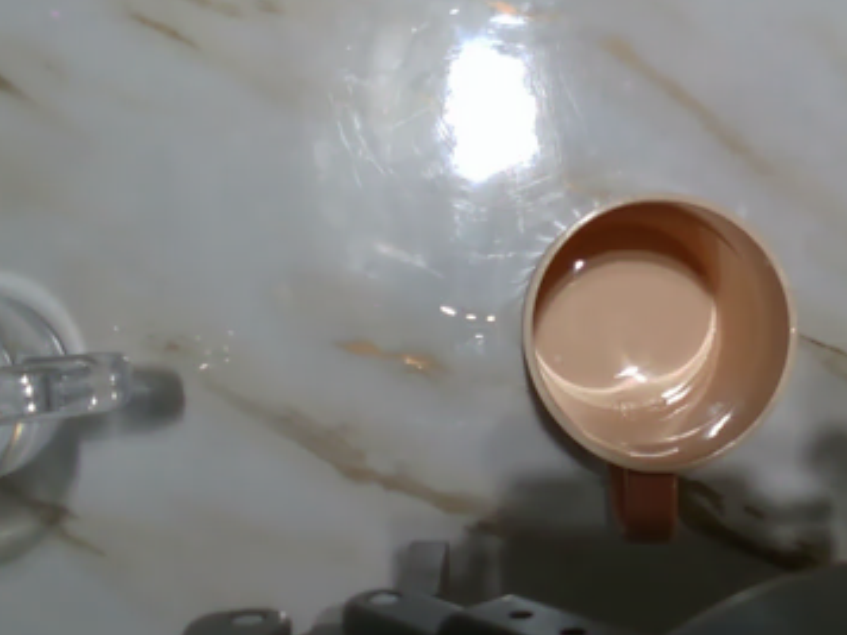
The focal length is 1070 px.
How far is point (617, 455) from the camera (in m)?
0.329
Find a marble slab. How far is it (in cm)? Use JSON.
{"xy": [236, 93], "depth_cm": 42.3}
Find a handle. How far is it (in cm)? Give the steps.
Location: (53, 386)
Edge pixels: (38, 360), (43, 417)
Size in pixels = √((43 - 38)² + (417 - 360)²) = 57 px
Real size ≈ 1.8 cm
Distance from the camera = focal length · real size / size in pixels = 1070 · 1.8 / 57 = 33.8 cm
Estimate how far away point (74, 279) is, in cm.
42.5
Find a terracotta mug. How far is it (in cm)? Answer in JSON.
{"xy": [660, 310], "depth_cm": 41.7}
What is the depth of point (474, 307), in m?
0.424
